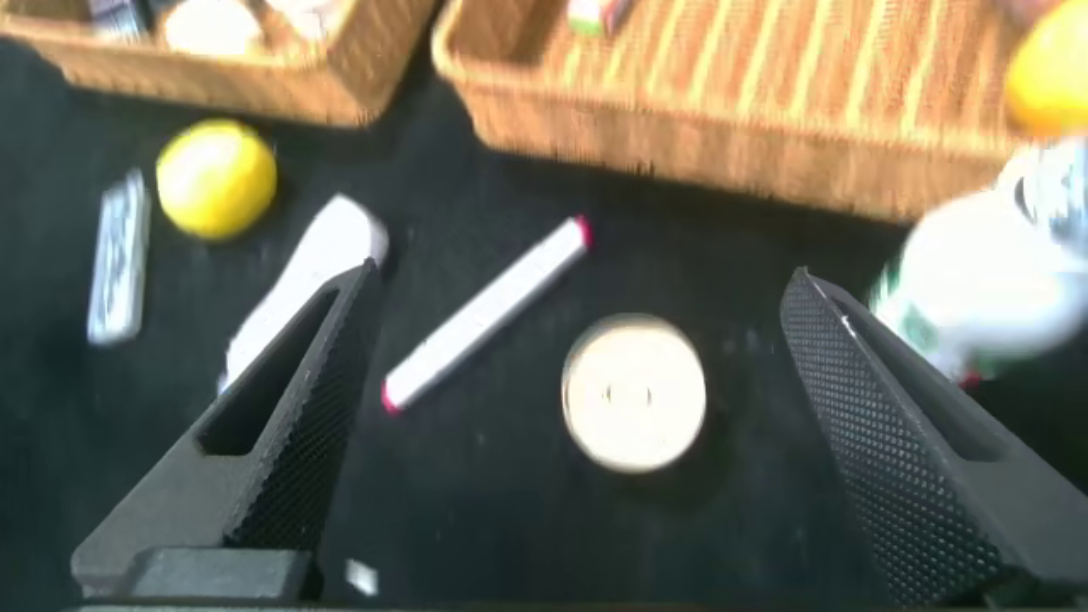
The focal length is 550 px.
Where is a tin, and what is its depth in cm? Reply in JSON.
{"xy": [633, 391], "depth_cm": 25.8}
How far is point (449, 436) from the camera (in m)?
0.314
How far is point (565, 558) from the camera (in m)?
0.274
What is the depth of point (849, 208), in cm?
28.6
